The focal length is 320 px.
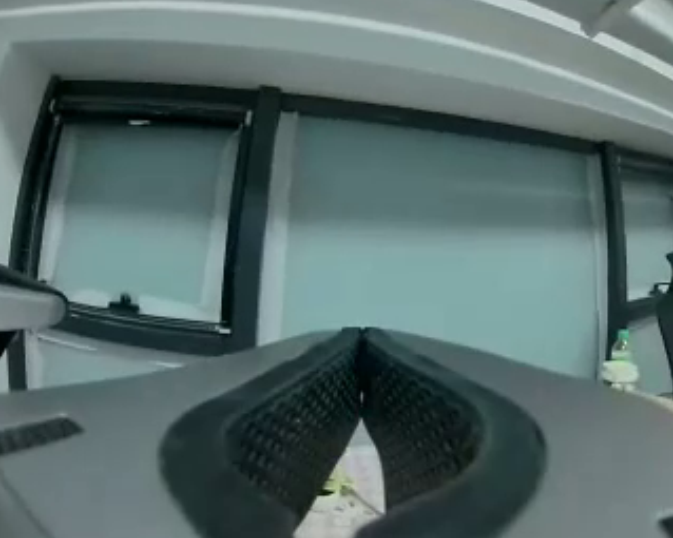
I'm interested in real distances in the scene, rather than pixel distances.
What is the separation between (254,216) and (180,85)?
56.6cm

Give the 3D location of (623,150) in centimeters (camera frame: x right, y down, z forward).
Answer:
(154.3, -53.2, 123.2)

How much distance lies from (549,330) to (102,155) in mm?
1991

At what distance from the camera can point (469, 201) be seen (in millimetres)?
1224

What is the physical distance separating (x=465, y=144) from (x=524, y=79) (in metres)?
0.381

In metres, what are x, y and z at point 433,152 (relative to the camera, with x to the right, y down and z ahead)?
(0.395, -0.460, 1.191)

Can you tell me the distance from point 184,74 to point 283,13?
0.418 meters

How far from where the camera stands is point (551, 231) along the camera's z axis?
128.3 cm

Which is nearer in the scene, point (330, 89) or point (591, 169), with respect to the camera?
point (330, 89)

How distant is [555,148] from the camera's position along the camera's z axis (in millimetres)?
1251

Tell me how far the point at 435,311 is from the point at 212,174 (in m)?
0.982

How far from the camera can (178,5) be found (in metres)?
0.714

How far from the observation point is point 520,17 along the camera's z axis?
0.743 m

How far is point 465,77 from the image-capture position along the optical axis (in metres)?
0.840

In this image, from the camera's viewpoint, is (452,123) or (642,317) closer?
(452,123)

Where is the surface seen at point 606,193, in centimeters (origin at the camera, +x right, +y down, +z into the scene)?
(136.3, -30.0, 125.8)

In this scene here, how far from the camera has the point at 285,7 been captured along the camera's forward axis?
75.0 centimetres

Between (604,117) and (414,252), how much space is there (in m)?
1.014

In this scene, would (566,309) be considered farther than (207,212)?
Yes

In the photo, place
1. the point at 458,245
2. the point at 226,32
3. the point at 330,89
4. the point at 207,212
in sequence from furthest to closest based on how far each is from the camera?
the point at 458,245 > the point at 207,212 > the point at 330,89 > the point at 226,32

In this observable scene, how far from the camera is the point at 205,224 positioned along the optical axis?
1.107 meters

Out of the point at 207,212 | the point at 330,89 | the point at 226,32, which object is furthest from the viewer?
the point at 207,212

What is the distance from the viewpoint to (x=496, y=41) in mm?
832
